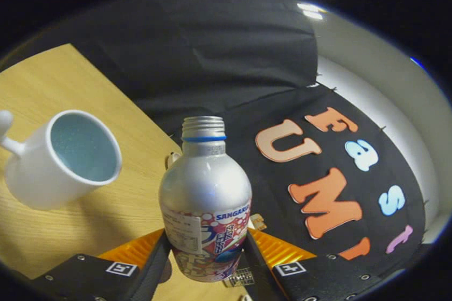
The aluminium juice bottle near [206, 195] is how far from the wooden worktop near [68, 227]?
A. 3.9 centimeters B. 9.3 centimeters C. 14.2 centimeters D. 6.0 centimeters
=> C
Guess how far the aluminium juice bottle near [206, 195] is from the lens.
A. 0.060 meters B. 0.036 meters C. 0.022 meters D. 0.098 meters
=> D
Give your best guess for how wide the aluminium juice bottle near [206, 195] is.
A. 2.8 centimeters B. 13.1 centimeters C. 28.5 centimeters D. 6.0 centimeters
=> D
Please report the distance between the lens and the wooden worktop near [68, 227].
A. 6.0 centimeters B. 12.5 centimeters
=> B
